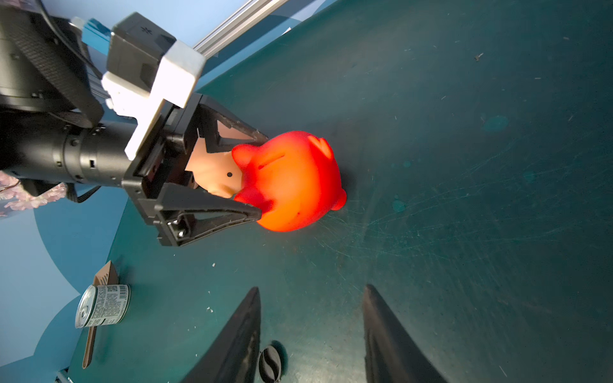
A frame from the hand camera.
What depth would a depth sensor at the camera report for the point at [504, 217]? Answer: approximately 18.5 cm
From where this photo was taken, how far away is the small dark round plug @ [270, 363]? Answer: approximately 25.2 cm
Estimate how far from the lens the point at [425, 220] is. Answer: approximately 21.7 cm
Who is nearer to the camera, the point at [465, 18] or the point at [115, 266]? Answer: the point at [465, 18]
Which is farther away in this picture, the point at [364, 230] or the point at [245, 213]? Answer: the point at [364, 230]
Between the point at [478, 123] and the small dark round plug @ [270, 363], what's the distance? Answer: approximately 33.6 cm
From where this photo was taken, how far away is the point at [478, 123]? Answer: approximately 21.9 cm
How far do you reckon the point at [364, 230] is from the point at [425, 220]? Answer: approximately 6.3 cm
